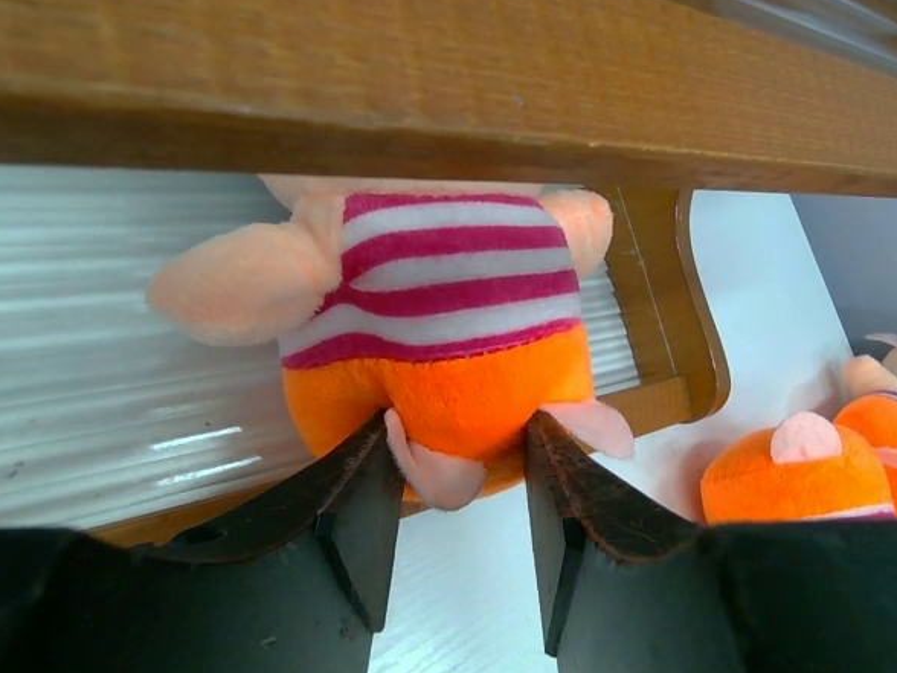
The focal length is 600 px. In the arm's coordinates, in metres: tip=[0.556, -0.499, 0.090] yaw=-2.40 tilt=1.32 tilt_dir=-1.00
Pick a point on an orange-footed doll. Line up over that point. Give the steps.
Orange-footed doll: pixel (414, 299)
Where the gripper would land: (464, 420)
Error right in the picture ~ -0.028 m
Error up in the picture ~ 0.015 m
Picture right, in the arm's axes = (cos(yaw), sin(yaw)) = (cos(-2.40), sin(-2.40)) = (-0.737, -0.675)
Picture up, in the arm's axes = (-sin(yaw), cos(yaw)) = (0.675, -0.737)
Move = error right * picture right + error up * picture up = -0.028 * (-0.737, -0.675) + 0.015 * (0.675, -0.737) = (0.031, 0.008) m
New position = tip + move = (0.556, -0.499) + (0.031, 0.008) = (0.587, -0.491) m
Length of the move = sqrt(0.031**2 + 0.008**2) = 0.032 m
Lined up before moving (within 0.02 m)? 0.032 >= 0.02, so no
